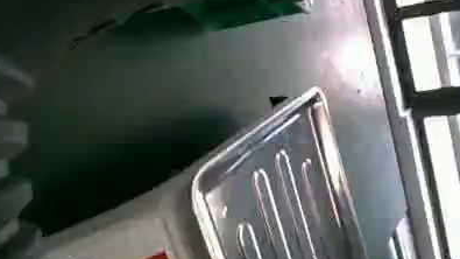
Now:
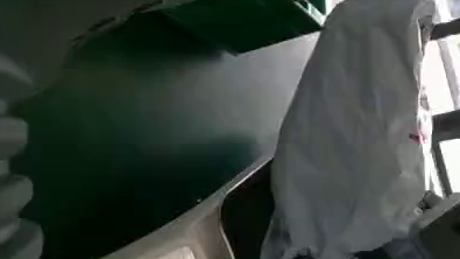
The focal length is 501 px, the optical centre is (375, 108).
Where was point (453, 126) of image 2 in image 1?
[438, 103]
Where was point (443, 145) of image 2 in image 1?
[427, 121]
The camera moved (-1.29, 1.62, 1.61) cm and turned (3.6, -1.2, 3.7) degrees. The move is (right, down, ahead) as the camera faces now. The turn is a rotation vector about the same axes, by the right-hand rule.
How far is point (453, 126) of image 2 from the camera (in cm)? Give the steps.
Match in image 1: (438, 103)
Lens distortion: small
With the camera's turn undone = (438, 103) rotated by (-3.6, 1.2, -3.7) degrees = (449, 130)
Shift in x = 449 - 453 = -4 px, too small to triangulate
Depth by eye ≈ 292.6 cm
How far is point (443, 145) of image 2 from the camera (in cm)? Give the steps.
Match in image 1: (427, 121)
Lens distortion: small
With the camera's turn undone = (427, 121) rotated by (-3.6, 1.2, -3.7) degrees = (440, 149)
Shift in y = 149 - 145 = 4 px, too small to triangulate
Depth by eye ≈ 307.1 cm
